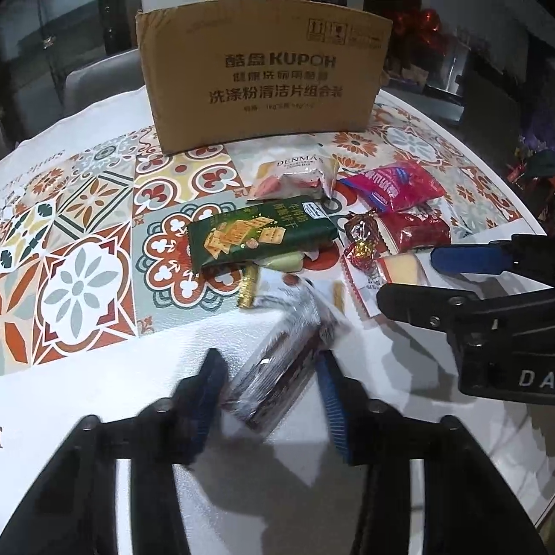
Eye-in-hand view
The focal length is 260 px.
Q1. Report the longest visible dimension of the green packet near (264, 230). No need to be exact.
A1. 83 mm

Q2. Depth of the cardboard box near (231, 70) from the viewer? No need to be exact.
A2. 160 mm

Q3. Find the depth of the patterned tile cloth near (77, 263). No need to be exact.
A3. 155 mm

